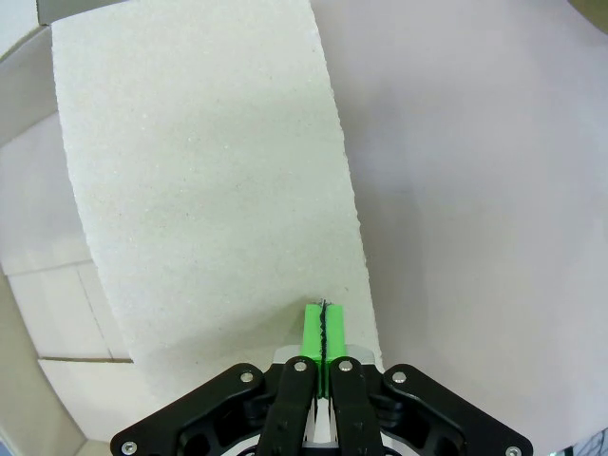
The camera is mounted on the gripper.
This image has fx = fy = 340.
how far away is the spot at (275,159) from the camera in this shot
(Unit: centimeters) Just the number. 14.0
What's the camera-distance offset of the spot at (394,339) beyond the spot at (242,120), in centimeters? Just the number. 9.7
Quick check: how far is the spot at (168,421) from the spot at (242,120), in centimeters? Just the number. 11.3
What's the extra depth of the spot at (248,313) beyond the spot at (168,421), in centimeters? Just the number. 6.9
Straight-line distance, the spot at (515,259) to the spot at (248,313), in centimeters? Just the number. 18.2
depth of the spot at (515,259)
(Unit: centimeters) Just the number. 20.8
